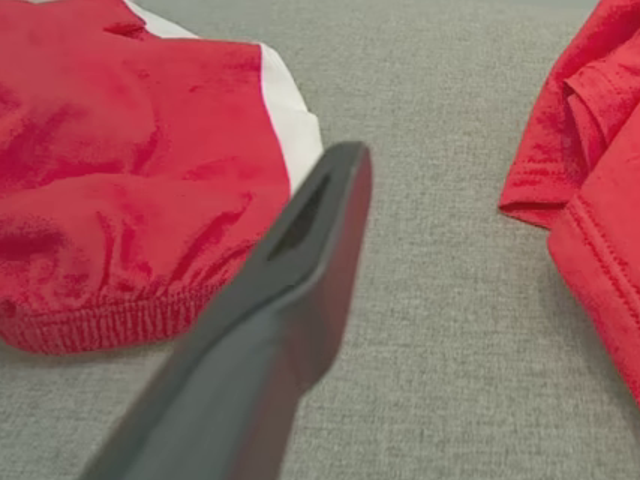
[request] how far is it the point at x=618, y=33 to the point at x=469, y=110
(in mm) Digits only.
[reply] 82
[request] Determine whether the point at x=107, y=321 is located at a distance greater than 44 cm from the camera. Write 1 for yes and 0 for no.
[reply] 0
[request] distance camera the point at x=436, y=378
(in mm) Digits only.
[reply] 226
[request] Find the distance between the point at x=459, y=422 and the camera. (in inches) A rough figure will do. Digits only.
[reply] 9
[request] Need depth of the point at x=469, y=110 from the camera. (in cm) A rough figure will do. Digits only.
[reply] 33
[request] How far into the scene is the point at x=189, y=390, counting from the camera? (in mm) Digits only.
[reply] 76
